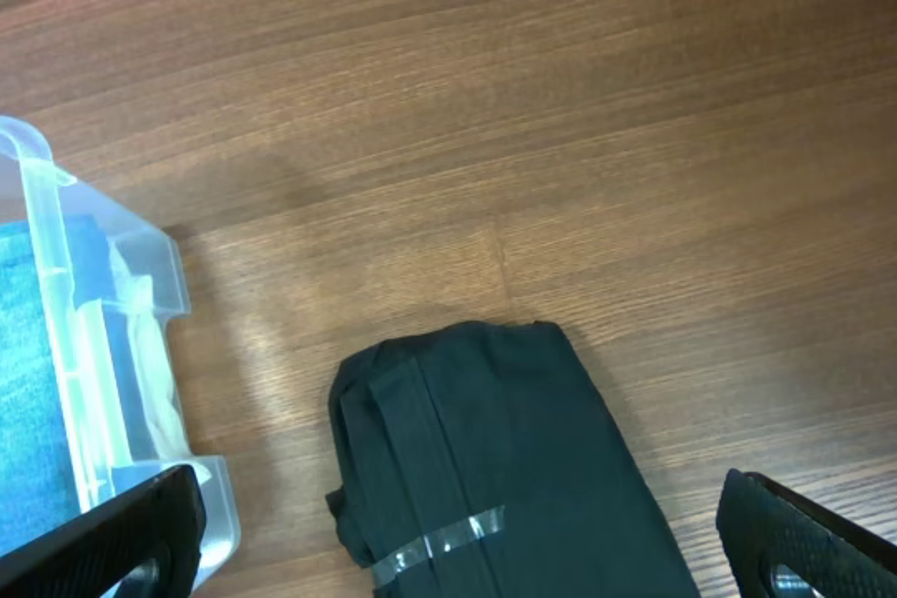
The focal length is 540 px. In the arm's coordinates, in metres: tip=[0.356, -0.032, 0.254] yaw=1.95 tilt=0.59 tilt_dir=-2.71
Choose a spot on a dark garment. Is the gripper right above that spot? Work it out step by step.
Dark garment: at (472, 422)
Going straight down, the gripper lands at: (488, 417)
Gap right in the picture ≈ -0.010 m
Gap up in the picture ≈ -0.003 m
Picture right, in the arm's axes = (cos(yaw), sin(yaw)) = (cos(1.95), sin(1.95)) = (-0.370, 0.929)
Picture up, in the arm's axes = (-sin(yaw), cos(yaw)) = (-0.929, -0.370)
Move = gap right × picture right + gap up × picture up = -0.010 × (-0.370, 0.929) + (-0.003) × (-0.929, -0.370) = (0.006, -0.008) m
New position = tip + move = (0.356, -0.032) + (0.006, -0.008) = (0.362, -0.040) m
Length of the move = √(0.006² + (-0.008)²) = 0.010 m
Lined up (within 0.02 m)? 0.010 < 0.02, so yes
